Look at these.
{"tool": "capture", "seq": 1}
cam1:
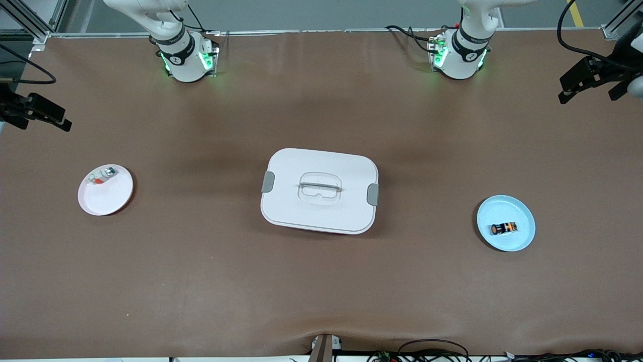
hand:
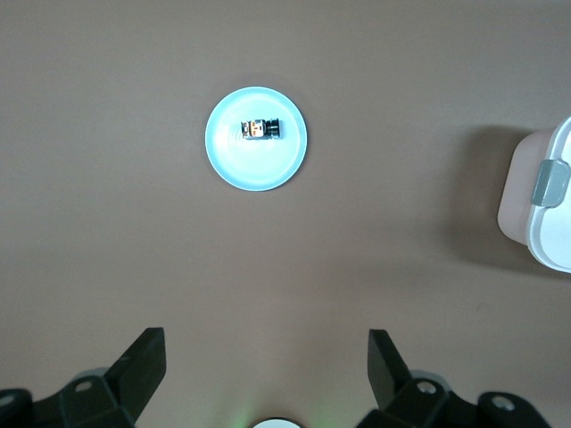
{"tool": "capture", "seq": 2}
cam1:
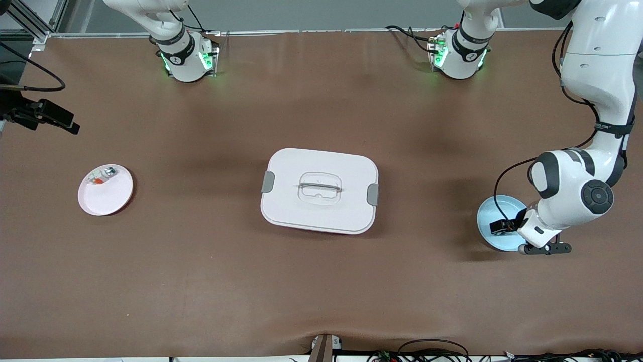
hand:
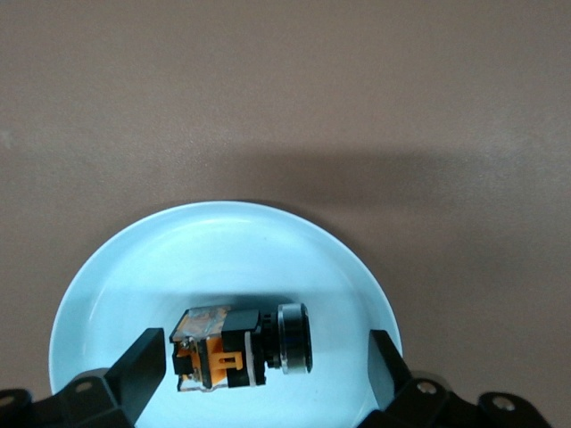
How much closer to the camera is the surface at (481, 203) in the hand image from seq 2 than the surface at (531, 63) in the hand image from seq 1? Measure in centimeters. 40.8 centimeters
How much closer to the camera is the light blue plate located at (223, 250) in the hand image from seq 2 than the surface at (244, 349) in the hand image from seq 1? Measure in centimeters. 51.8 centimeters
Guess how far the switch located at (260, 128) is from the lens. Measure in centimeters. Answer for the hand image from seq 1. 61.1 centimeters
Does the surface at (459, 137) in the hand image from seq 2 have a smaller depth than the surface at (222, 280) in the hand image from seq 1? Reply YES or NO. YES
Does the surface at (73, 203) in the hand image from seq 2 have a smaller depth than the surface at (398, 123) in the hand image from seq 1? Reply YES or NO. YES
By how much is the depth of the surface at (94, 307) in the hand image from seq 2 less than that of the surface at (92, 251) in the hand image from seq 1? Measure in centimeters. 50.5 centimeters
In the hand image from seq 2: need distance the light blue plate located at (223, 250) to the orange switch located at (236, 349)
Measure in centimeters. 5.1 centimeters
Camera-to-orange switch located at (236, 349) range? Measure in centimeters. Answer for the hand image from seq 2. 16.2 centimeters
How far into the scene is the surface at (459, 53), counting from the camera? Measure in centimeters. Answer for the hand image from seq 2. 17.9 centimeters
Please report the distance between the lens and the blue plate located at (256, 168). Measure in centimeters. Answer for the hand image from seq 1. 64.5 centimeters
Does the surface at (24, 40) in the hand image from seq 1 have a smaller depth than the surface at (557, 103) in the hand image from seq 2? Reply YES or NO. NO
